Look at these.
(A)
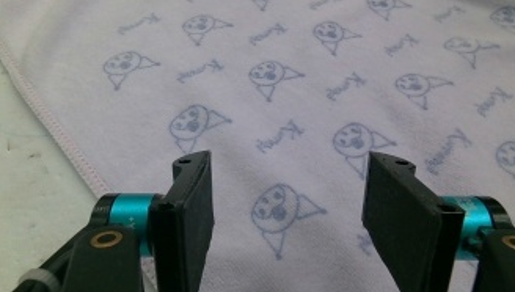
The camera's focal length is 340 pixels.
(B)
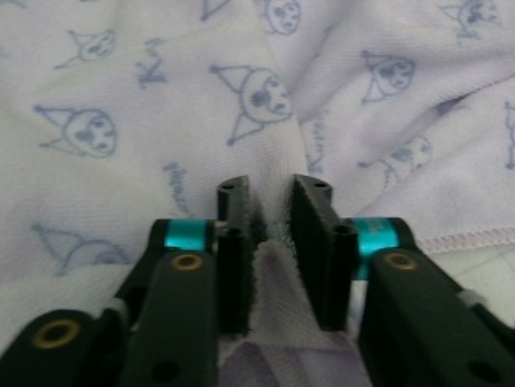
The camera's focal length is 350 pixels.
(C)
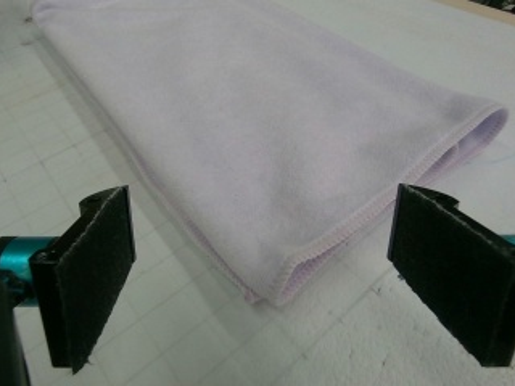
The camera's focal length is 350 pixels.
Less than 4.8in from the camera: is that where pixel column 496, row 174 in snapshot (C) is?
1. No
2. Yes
1
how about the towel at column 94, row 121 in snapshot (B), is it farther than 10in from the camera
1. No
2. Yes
1
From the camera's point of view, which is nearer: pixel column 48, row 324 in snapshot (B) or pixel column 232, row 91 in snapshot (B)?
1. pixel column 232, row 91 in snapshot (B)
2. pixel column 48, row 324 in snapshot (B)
2
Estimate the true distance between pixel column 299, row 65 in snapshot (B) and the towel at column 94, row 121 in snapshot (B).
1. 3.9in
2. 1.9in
1
